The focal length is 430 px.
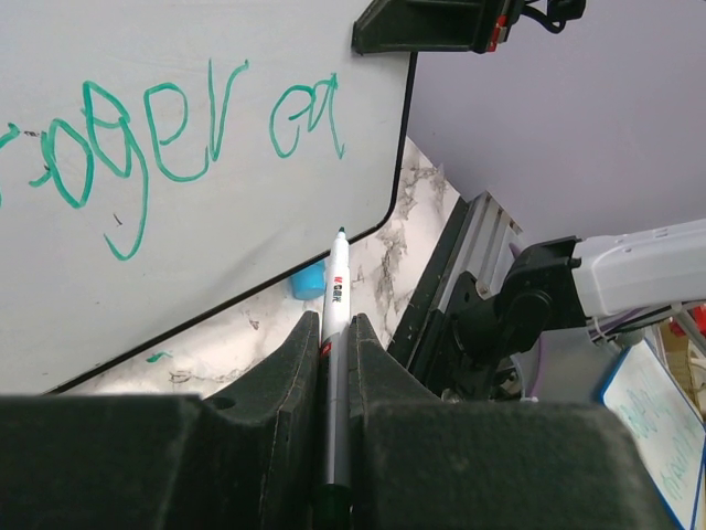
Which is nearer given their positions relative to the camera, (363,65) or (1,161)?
(1,161)

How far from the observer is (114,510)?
0.029m

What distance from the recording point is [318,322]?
0.449 ft

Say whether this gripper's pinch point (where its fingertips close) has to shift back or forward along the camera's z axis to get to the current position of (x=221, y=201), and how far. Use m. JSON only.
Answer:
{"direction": "forward", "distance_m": 0.079}

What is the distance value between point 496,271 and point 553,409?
59.7 centimetres

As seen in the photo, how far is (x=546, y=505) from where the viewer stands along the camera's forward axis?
0.030 m

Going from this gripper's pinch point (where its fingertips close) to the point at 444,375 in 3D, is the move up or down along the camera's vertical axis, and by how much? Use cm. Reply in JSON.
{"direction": "down", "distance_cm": 8.5}

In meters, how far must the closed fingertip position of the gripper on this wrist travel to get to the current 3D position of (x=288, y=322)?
0.203

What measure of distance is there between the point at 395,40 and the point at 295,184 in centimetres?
9.9

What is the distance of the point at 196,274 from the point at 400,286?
25.8 cm

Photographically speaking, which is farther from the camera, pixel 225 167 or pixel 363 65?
pixel 363 65

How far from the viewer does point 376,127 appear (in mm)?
283

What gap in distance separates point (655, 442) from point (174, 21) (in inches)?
31.42

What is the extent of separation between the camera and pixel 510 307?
1.288 feet

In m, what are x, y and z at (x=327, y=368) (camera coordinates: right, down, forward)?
(-0.007, 0.022, 0.098)

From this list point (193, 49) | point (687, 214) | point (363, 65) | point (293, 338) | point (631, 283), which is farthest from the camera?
point (687, 214)

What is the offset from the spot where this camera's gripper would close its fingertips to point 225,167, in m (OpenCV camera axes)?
(-0.060, -0.071, 0.071)

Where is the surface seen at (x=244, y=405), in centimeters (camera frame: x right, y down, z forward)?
(-2.0, 2.4, 7.6)

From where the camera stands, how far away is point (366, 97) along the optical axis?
26.3 centimetres

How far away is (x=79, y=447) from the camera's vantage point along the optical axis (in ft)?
0.103

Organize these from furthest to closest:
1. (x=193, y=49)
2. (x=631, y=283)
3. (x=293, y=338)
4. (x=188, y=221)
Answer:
(x=631, y=283)
(x=188, y=221)
(x=193, y=49)
(x=293, y=338)

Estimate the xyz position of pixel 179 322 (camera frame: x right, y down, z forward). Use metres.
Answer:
(-0.101, 0.030, 0.247)

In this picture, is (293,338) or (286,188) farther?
(286,188)

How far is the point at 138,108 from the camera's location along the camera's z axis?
0.584ft

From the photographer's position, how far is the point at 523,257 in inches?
16.36

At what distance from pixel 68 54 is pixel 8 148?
40 mm

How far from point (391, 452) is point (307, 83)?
0.228 m
